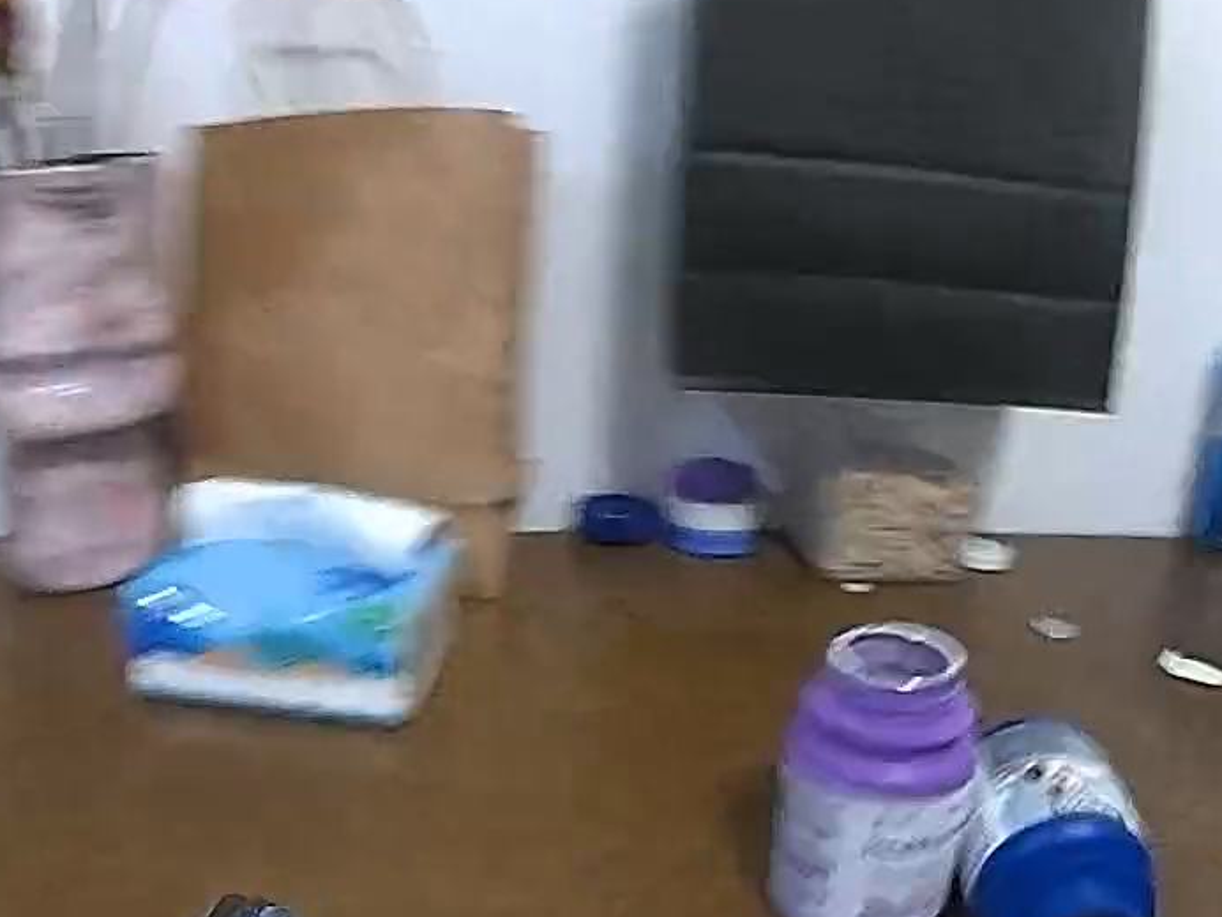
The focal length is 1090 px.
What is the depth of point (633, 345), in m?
0.663
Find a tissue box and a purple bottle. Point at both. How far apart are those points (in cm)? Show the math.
Tissue box: pixel (352, 656), depth ≈ 41.3 cm
Purple bottle: pixel (882, 735), depth ≈ 31.7 cm
Difference in the image plane ≈ 19.9 cm
Depth difference = 41.3 - 31.7 = 9.6 cm
Distance = sqrt(difference in the image plane^2 + depth difference^2) = sqrt(19.9^2 + 9.6^2) = 22.1 cm
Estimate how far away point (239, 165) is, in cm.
48.0
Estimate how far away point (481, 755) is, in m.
0.419
